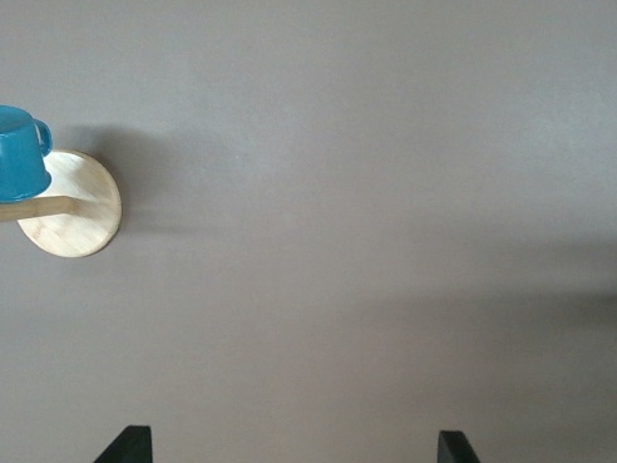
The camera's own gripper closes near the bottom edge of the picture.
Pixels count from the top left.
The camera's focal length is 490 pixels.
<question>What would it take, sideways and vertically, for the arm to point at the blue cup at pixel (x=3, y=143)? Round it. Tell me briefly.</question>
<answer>28 cm to the left and 15 cm up, roughly.</answer>
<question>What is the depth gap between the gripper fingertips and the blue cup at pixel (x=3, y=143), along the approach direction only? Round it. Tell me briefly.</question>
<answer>28 cm.</answer>
